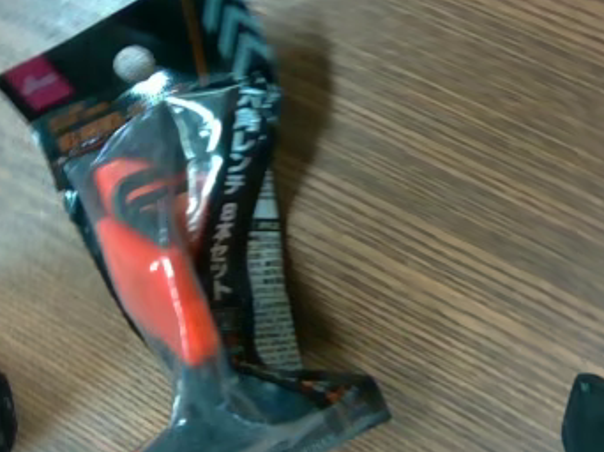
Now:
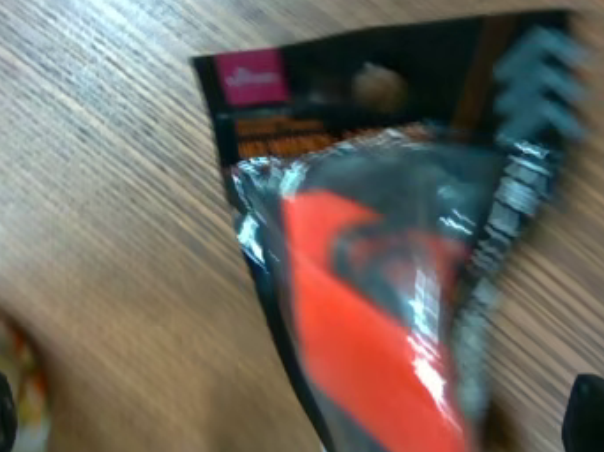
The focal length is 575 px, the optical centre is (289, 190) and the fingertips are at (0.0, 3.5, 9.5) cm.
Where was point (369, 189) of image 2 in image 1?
[137, 146]
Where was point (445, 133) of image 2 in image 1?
[196, 86]
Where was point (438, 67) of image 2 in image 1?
[166, 34]
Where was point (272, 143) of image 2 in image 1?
[80, 131]
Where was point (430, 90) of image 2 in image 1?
[168, 55]
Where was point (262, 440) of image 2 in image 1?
[137, 376]
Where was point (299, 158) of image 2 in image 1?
[104, 137]
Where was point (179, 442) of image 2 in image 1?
[76, 392]
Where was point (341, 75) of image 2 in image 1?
[106, 60]
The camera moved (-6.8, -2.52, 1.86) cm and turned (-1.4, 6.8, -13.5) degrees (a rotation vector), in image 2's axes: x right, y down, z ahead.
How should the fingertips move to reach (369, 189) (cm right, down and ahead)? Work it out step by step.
Match in image 1: (137, 146)
Lens distortion: small
Without the rotation = (137, 146) rotated by (1.4, -6.8, 13.5) degrees = (78, 86)
Parallax in x = 78 - 369 = -291 px
Pixels from centre = 78 - 289 = -211 px
Depth = (focal length × move right - pixels from centre × move ahead) / parallax = (575 × (-6.8) - (-211) × 1.86) / (-291) = (-3910 - (-392.46)) / (-291) = -3517.54 / (-291) = 12.1 cm
Right of the camera = (x - centre x) × depth / focal length = (369 - 289) × 12.1 / 575 = 1.7 cm
Down from the camera = (y - centre y) × depth / focal length = (189 - 190) × 12.1 / 575 = 0.0 cm
From the fingertips = (right, down, depth) - fingertips = (1.7, 0.0, 12.1) - (0.0, 3.5, 9.5) = (1.7, -3.5, 2.6) cm
Between the fingers? no
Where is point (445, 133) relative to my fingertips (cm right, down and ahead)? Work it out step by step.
Match in image 1: (196, 86)
Lens distortion: small
Without the rotation = (196, 86) rotated by (1.4, -6.8, 13.5) degrees = (154, 41)
Parallax in x = 154 - 445 = -291 px
Pixels from centre = 154 - 289 = -135 px
Depth = (focal length × move right - pixels from centre × move ahead) / parallax = (575 × (-6.8) - (-135) × 1.86) / (-291) = (-3910 - (-251.1)) / (-291) = -3658.9 / (-291) = 12.6 cm
Right of the camera = (x - centre x) × depth / focal length = (445 - 289) × 12.6 / 575 = 3.4 cm
Down from the camera = (y - centre y) × depth / focal length = (133 - 190) × 12.6 / 575 = -1.2 cm
From the fingertips = (right, down, depth) - fingertips = (3.4, -1.2, 12.6) - (0.0, 3.5, 9.5) = (3.4, -4.7, 3.1) cm
Between the fingers? no
